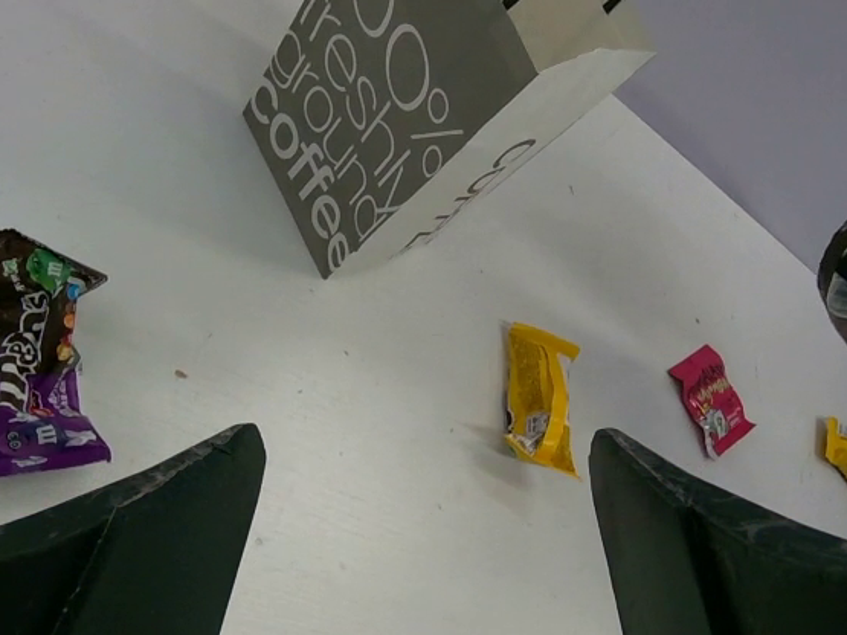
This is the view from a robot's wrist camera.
How much reach is still needed along the approach axis to get level with the dark candy wrapper at pixel (31, 426)? Report lengths in inches. No need to be exact. Leave out the unit.
3
Left or right: which way must the jaws travel to line up with the dark candy wrapper at pixel (31, 426)?
left
